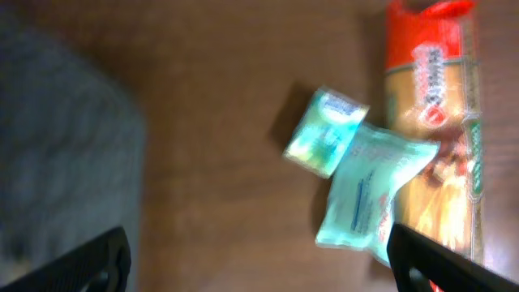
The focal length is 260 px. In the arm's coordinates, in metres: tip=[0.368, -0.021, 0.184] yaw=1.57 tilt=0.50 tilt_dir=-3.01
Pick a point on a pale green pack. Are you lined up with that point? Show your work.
Pale green pack: at (384, 159)
Where the gripper would land: (272, 184)
Error right in the picture ≈ 0.105 m
Error up in the picture ≈ 0.028 m
Picture right, in the arm's axes = (cos(yaw), sin(yaw)) = (cos(1.57), sin(1.57)) = (0.001, 1.000)
Picture up, in the arm's axes = (-sin(yaw), cos(yaw)) = (-1.000, 0.001)
Move = error right × picture right + error up × picture up = 0.105 × (0.001, 1.000) + 0.028 × (-1.000, 0.001) = (-0.028, 0.105) m
Target = tip + move = (0.368, -0.021) + (-0.028, 0.105) = (0.340, 0.084) m
Distance to move = √((-0.028)² + 0.105²) = 0.109 m
Lined up (within 0.02 m)? 0.109 ≥ 0.02, so no
